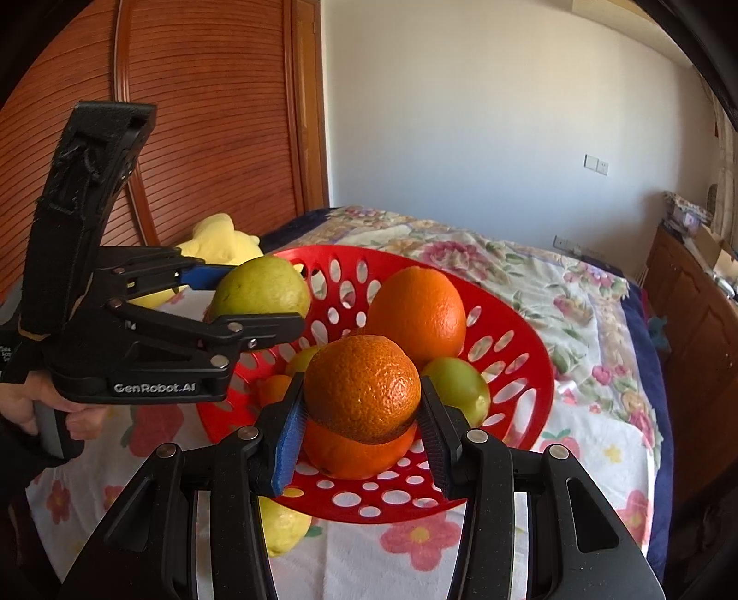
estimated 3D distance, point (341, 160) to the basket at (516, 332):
220 cm.
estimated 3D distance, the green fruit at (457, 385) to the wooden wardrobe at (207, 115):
98 cm.
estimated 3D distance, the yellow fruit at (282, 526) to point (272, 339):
11 cm.
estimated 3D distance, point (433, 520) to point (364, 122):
217 cm.
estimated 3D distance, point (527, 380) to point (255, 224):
107 cm.
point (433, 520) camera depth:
16 cm.
